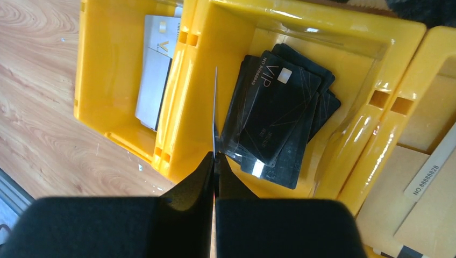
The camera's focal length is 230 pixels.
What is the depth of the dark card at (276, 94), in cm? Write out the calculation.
Physical size ≈ 8.4 cm
Opposite edges: (247, 149), (293, 64)
Size in the image = √((293 − 247)² + (149 − 64)²) = 97 px
Depth = focal length × physical size ÷ size in the image = 230 × 8.4 ÷ 97 = 19.9 cm
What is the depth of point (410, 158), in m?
0.163
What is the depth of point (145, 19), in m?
0.242
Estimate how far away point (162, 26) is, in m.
0.236
